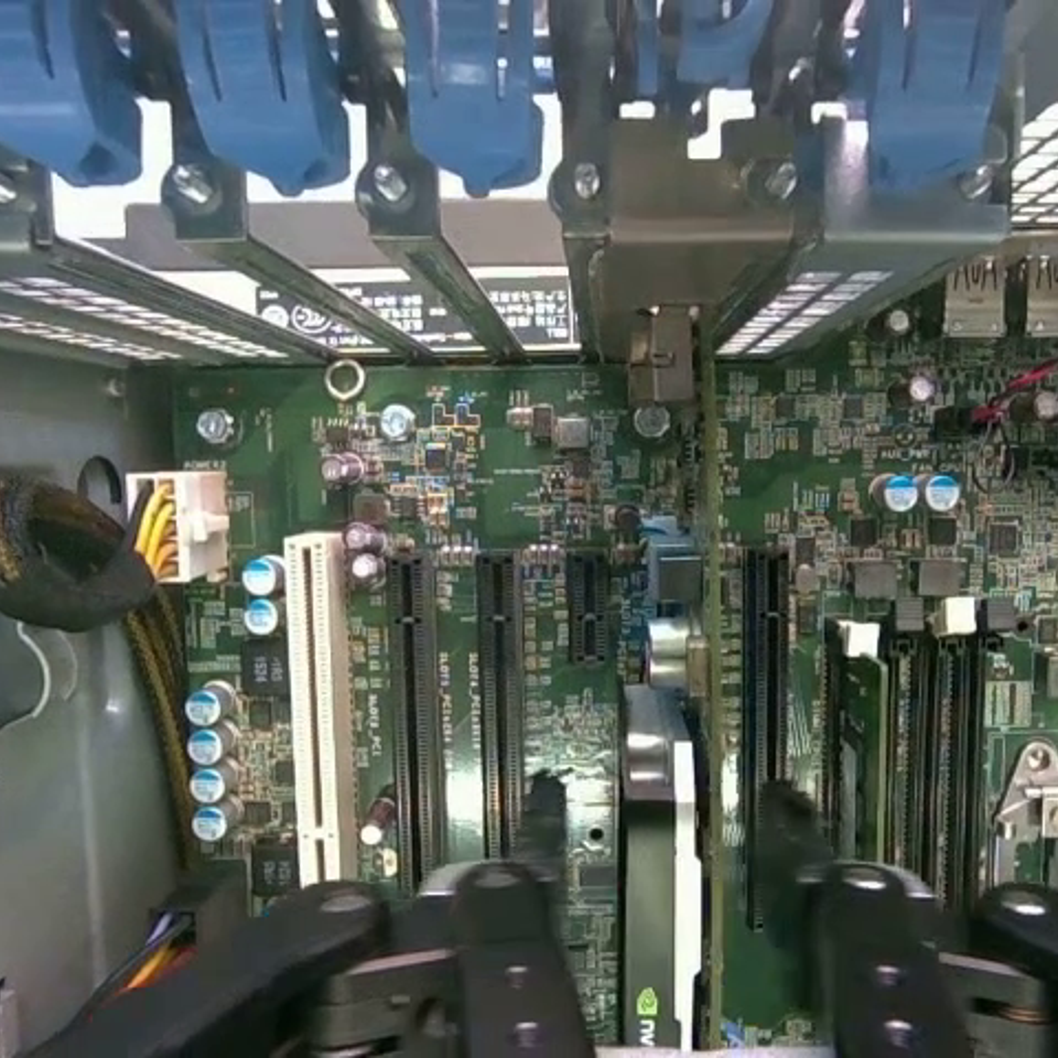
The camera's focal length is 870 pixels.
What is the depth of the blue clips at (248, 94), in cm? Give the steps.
Real size ~ 1.3 cm
Opposite edges: (193, 107), (335, 75)
Size in pixels = sqrt((335 - 193)**2 + (107 - 75)**2) = 146 px
Depth = focal length * real size / size in pixels = 870 * 1.3 / 146 = 7.7 cm
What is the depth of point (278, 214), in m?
0.094
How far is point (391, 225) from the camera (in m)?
0.092
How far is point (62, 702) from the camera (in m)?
0.169
